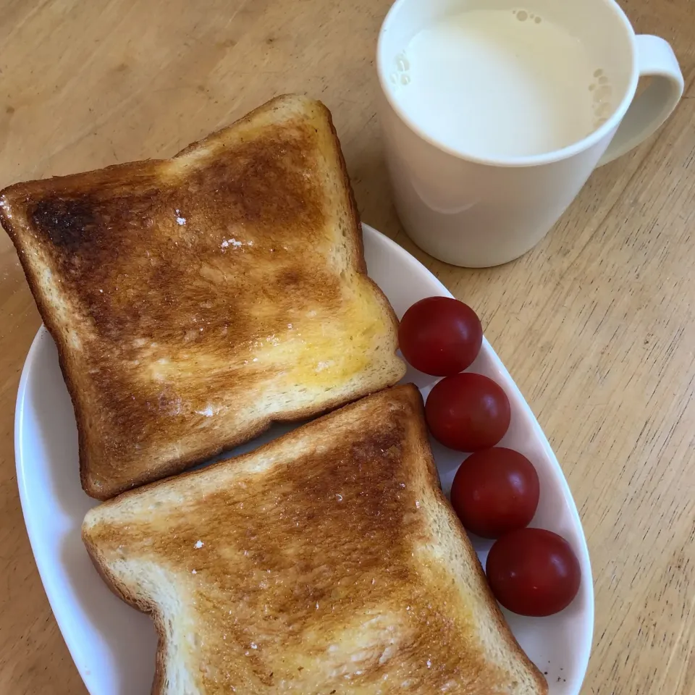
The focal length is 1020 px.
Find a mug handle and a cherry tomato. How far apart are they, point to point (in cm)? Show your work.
Mug handle: at (651, 98), depth ≈ 32.7 cm
Cherry tomato: at (533, 572), depth ≈ 30.7 cm
Difference across the image ≈ 15.3 cm
Depth difference = 32.7 − 30.7 = 2.0 cm
Distance = √(difference across the image² + depth difference²) = √(15.3² + 2.0²) = 15.4 cm
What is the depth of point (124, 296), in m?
0.337
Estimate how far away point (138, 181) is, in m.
0.346
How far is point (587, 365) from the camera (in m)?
0.360
